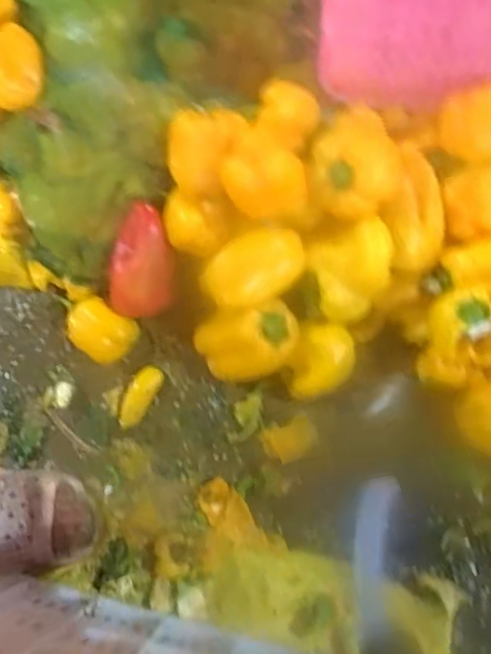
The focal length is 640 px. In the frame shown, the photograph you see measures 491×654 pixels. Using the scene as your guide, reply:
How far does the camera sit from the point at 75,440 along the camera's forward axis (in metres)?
0.759

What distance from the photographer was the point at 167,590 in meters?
0.692

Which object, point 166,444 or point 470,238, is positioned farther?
point 166,444

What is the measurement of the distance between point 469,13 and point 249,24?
0.238 metres

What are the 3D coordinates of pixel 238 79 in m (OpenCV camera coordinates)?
(-0.008, -0.272, 0.714)

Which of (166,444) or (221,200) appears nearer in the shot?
(221,200)

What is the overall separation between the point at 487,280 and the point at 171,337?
352 mm

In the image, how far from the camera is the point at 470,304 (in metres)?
0.646

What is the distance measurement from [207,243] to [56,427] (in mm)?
290

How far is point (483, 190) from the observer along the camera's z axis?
2.150 ft

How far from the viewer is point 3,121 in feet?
2.411

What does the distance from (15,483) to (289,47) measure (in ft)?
1.885

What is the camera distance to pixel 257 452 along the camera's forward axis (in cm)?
74.8

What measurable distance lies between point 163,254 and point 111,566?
35.4 cm

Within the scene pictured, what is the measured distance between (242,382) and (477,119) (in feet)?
1.203

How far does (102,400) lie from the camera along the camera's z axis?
761mm

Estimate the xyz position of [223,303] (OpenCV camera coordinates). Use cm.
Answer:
(-2.4, -2.5, 67.7)

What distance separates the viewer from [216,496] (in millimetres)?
719

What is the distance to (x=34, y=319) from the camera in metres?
0.803

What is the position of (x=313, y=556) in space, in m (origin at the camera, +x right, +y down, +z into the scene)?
(0.073, 0.249, 0.703)
